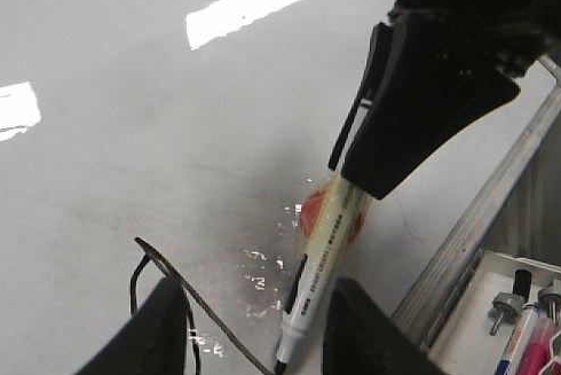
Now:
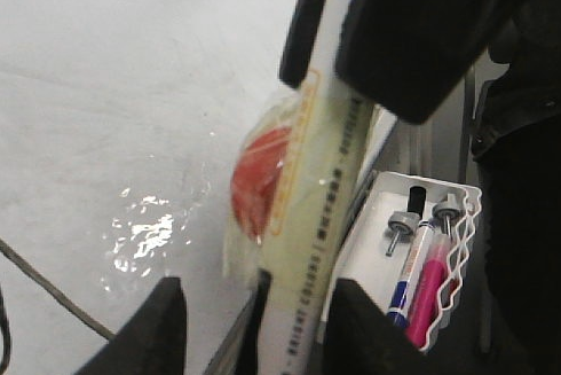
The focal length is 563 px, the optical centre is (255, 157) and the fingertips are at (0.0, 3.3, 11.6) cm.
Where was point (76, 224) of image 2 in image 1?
[240, 282]
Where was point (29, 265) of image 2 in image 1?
[211, 310]
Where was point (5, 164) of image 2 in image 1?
[196, 235]
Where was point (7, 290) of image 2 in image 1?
[198, 327]
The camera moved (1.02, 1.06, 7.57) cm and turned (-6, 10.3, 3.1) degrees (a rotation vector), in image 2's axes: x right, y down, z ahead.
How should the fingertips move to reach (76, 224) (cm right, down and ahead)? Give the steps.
In image 1: (240, 282)
Lens distortion: small
Corrected for the turn = (240, 282) rotated by (6, -10.3, -3.1) degrees = (144, 226)
Parallax in x = 144 - 76 = 68 px
Pixels from centre = 144 - 255 = -111 px
Depth = (focal length * move right - pixels from centre * move ahead) / parallax = (563 * 1.02 - (-111) * 7.57) / 68 = (574.26 - (-840.27)) / 68 = 1414.53 / 68 = 20.8 cm
Right of the camera = (x - centre x) * depth / focal length = (76 - 255) * 20.8 / 563 = -6.6 cm
Down from the camera = (y - centre y) * depth / focal length = (224 - 157) * 20.8 / 563 = 2.5 cm
Offset = (right, down, depth) - fingertips = (-6.6, 2.5, 20.8) - (0.0, 3.3, 11.6) = (-6.6, -0.8, 9.2) cm
Between the fingers? no
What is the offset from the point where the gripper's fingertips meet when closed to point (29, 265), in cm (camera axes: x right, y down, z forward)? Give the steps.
In image 1: (211, 310)
Lens distortion: small
Corrected for the turn = (211, 310) rotated by (6, -10.3, -3.1) degrees = (116, 257)
Parallax in x = 116 - 29 = 87 px
Pixels from centre = 116 - 255 = -139 px
Depth = (focal length * move right - pixels from centre * move ahead) / parallax = (563 * 1.02 - (-139) * 7.57) / 87 = (574.26 - (-1052.23)) / 87 = 1626.49 / 87 = 18.7 cm
Right of the camera = (x - centre x) * depth / focal length = (29 - 255) * 18.7 / 563 = -7.5 cm
Down from the camera = (y - centre y) * depth / focal length = (265 - 157) * 18.7 / 563 = 3.6 cm
Offset = (right, down, depth) - fingertips = (-7.5, 3.6, 18.7) - (0.0, 3.3, 11.6) = (-7.5, 0.3, 7.1) cm
Between the fingers? no
